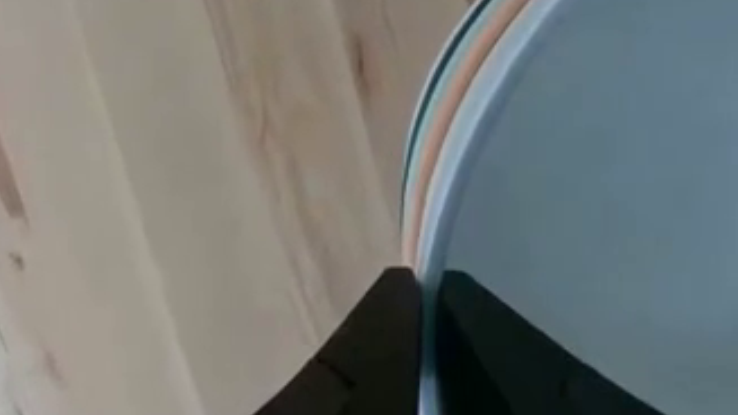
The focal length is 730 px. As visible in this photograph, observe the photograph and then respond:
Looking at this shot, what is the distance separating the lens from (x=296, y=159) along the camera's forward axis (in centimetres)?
26.7

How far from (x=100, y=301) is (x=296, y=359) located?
3.17 inches

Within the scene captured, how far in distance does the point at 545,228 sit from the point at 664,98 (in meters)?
0.032

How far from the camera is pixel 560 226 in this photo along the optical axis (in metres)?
0.134

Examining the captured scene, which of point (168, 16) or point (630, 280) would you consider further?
point (168, 16)

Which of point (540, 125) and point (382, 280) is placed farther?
point (540, 125)

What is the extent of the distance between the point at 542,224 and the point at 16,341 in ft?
0.799

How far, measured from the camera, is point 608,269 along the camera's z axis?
0.463ft

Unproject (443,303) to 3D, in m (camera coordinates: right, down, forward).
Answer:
(0.009, 0.012, 0.093)

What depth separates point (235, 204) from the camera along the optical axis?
274 millimetres

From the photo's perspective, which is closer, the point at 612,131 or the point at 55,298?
the point at 612,131

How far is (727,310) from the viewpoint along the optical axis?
152 millimetres

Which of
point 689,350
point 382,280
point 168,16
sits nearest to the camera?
point 382,280

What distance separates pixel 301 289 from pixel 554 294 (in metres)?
0.155

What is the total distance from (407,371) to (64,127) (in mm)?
233

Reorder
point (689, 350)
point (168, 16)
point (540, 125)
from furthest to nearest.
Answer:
point (168, 16) > point (689, 350) > point (540, 125)

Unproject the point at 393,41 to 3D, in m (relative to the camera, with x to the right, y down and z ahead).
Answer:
(0.009, -0.058, 0.254)

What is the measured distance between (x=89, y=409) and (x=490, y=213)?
9.29 inches

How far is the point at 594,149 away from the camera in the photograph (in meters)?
0.131

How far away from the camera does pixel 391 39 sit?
0.253m

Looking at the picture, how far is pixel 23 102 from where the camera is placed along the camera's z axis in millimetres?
270

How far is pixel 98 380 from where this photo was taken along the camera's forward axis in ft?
0.975

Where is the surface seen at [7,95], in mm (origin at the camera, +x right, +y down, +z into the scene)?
(-134, -42, 269)
